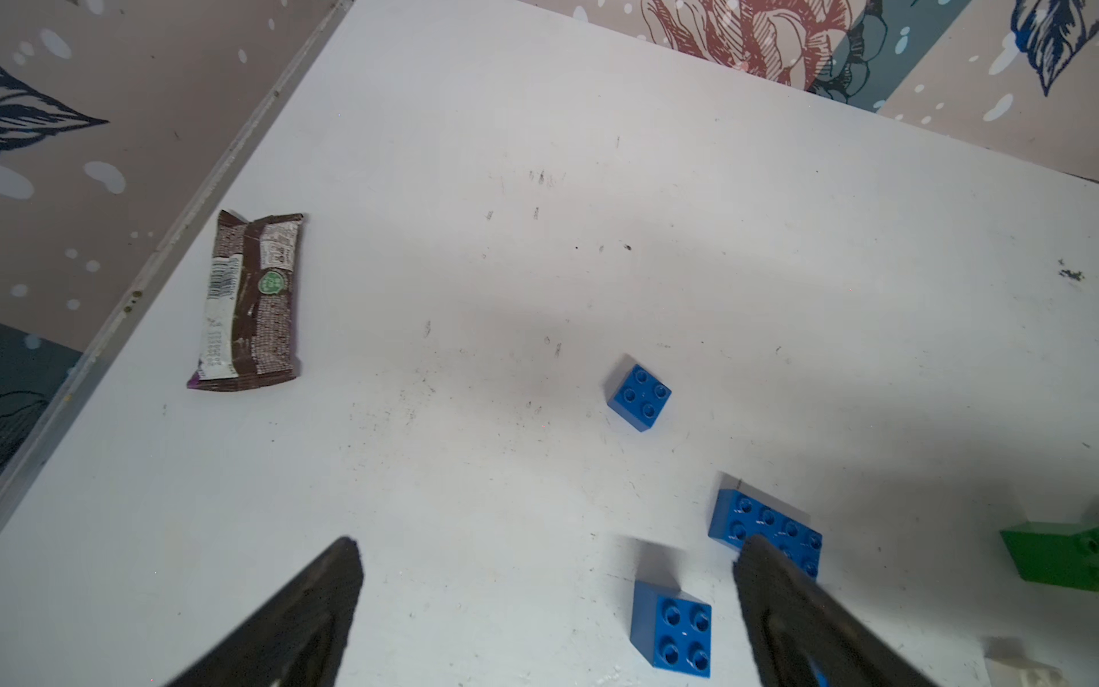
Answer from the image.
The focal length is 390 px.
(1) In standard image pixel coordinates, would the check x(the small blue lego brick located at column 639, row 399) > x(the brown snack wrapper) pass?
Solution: Yes
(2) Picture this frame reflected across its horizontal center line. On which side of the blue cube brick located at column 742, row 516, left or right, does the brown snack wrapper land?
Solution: Left
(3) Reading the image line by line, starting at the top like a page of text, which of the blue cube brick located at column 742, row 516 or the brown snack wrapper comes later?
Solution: The blue cube brick
